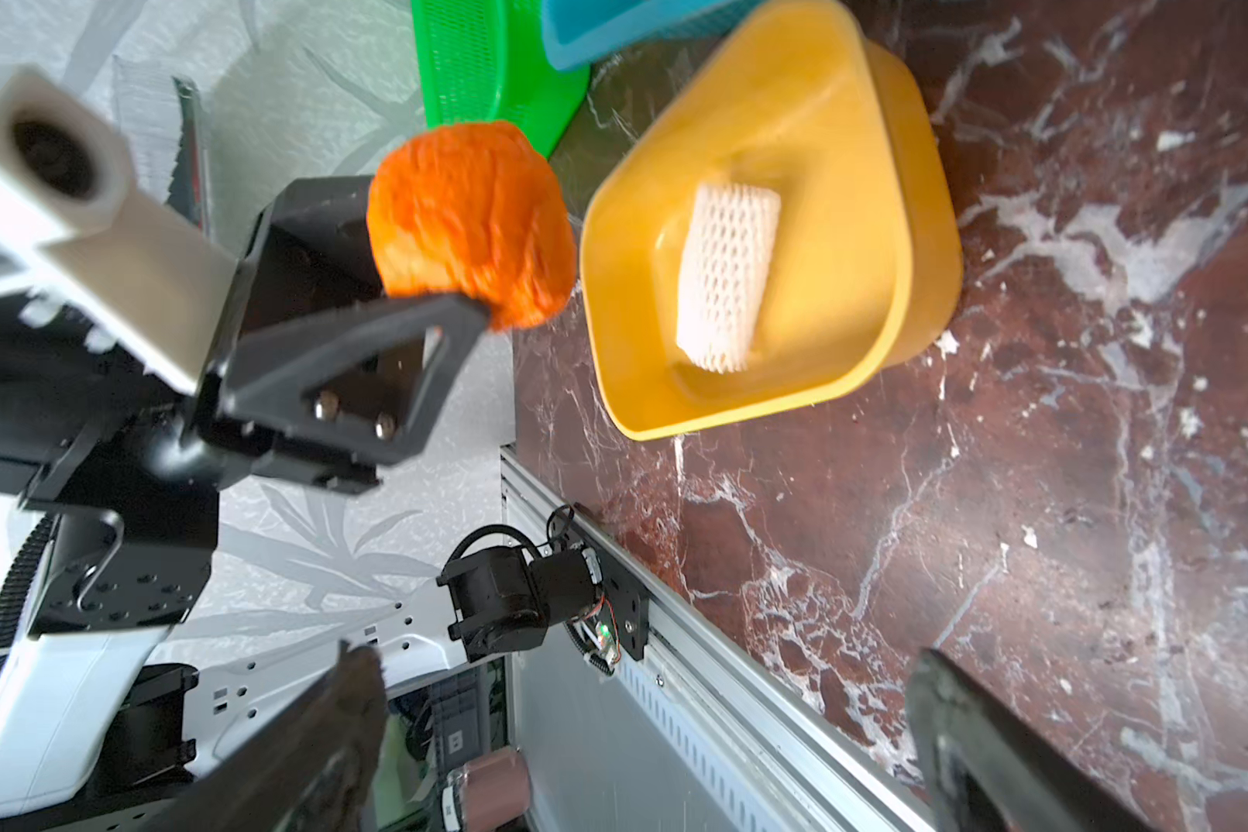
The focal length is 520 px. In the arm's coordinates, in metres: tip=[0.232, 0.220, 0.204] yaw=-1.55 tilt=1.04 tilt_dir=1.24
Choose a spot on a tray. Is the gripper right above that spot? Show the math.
Tray: pixel (909, 248)
Spot straight below the gripper: (1087, 468)
Offset right in the picture ≈ -0.037 m
Offset up in the picture ≈ 0.076 m
Picture right, in the arm's axes = (cos(yaw), sin(yaw)) = (cos(-1.55), sin(-1.55)) = (0.021, -1.000)
Picture up, in the arm's axes = (-sin(yaw), cos(yaw)) = (1.000, 0.021)
Move = offset right × picture right + offset up × picture up = -0.037 × (0.021, -1.000) + 0.076 × (1.000, 0.021) = (0.075, 0.039) m
New position = tip + move = (0.232, 0.220) + (0.075, 0.039) = (0.307, 0.259) m
Distance to move = √(0.075² + 0.039²) = 0.085 m
Lined up (within 0.02 m)? 0.085 ≥ 0.02, so no
